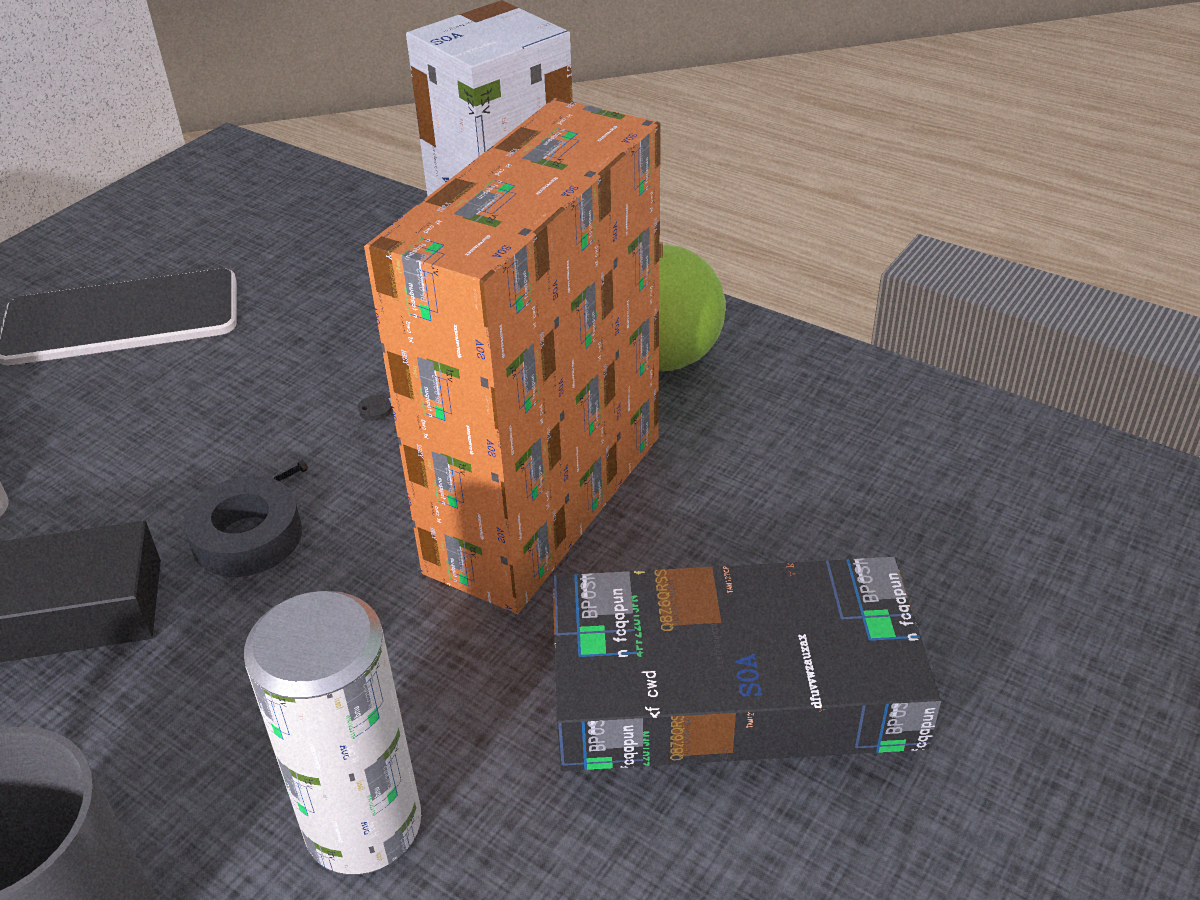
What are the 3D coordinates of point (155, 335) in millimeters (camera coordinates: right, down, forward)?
(-303, -78, 846)

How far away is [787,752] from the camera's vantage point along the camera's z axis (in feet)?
1.916

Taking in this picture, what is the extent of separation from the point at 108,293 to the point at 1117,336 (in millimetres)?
1360

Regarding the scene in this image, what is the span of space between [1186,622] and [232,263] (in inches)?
26.90

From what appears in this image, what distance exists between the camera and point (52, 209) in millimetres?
1083

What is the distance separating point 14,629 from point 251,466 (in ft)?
0.562

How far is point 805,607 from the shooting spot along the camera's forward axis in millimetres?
606

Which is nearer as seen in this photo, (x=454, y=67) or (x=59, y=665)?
(x=59, y=665)

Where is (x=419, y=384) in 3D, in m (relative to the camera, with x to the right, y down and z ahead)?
(-0.085, -0.031, 0.583)

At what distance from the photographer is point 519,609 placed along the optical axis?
658 mm

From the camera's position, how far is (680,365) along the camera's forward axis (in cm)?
79.0

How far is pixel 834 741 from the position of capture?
580 millimetres

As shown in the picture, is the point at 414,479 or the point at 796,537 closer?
the point at 414,479

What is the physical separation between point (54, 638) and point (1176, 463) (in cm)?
63.6

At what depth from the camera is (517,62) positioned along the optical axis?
74.7 centimetres

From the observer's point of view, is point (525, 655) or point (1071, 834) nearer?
point (1071, 834)

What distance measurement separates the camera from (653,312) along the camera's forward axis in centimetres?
69.3
